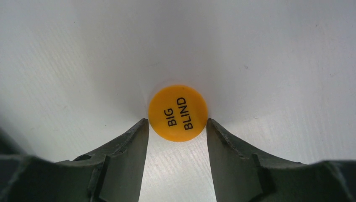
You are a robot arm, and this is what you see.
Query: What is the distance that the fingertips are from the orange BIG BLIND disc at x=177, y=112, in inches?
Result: 0.5 inches
